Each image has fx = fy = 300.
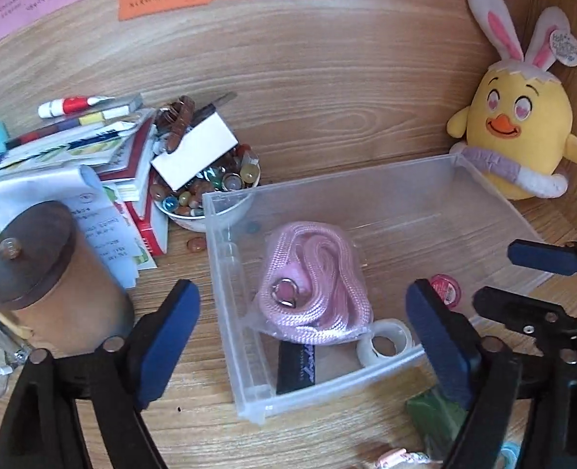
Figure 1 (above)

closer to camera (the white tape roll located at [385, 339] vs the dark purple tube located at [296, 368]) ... dark purple tube
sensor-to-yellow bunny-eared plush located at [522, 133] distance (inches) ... 9.5
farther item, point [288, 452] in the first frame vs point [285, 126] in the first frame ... point [285, 126] in the first frame
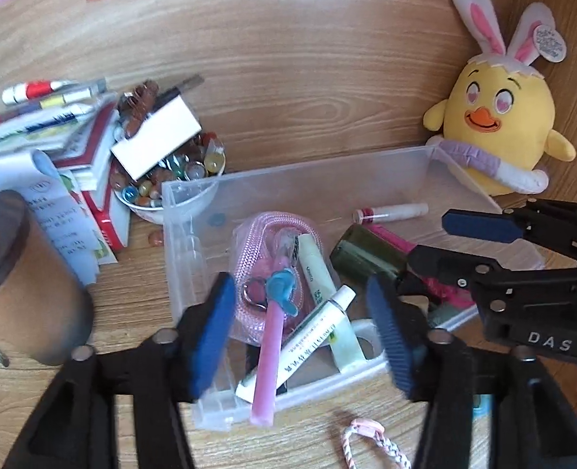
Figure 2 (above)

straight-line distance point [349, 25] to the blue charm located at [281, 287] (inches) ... 10.4
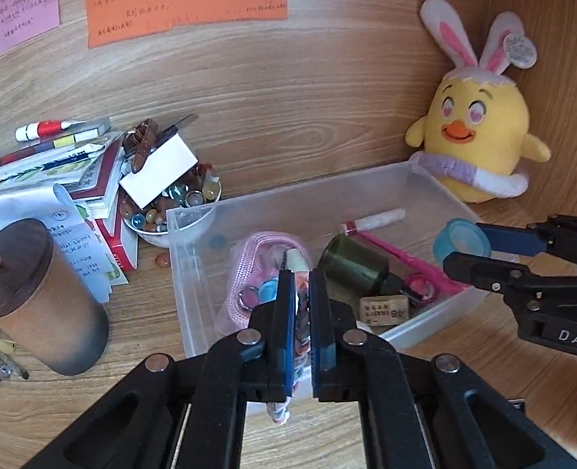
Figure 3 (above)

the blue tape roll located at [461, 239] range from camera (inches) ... 7.0
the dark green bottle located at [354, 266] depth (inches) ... 9.4
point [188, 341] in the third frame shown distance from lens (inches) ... 6.0
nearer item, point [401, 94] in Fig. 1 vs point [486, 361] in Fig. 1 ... point [486, 361] in Fig. 1
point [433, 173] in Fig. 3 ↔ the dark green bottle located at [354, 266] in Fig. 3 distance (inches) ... 7.0
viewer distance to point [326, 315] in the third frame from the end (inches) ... 7.3
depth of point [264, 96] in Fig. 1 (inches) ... 11.3
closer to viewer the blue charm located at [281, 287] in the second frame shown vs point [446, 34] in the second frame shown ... blue charm located at [281, 287] in the second frame shown
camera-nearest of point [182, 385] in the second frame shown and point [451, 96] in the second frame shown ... point [182, 385] in the second frame shown
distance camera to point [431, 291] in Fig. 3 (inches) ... 9.8
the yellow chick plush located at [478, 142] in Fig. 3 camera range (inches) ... 11.1
